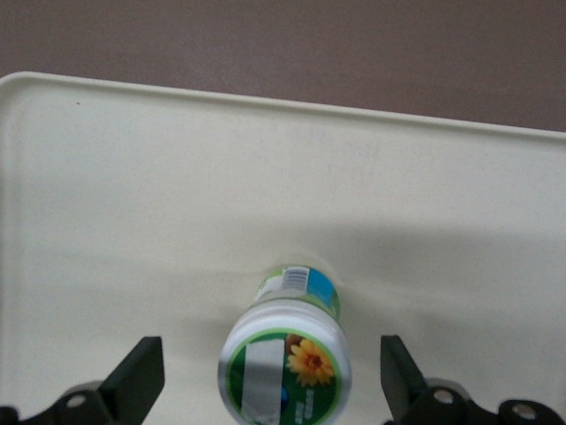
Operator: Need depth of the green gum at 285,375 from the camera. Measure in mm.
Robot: 150 mm from the camera.
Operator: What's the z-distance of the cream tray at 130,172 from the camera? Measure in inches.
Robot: 9.2 in from the camera.
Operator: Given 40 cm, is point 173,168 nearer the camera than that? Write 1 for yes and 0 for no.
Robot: 1
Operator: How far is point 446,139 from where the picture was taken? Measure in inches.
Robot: 8.3 in, roughly.
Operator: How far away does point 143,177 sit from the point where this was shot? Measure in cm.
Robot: 23.4 cm.
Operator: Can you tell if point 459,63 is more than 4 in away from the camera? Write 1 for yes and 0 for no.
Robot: 1
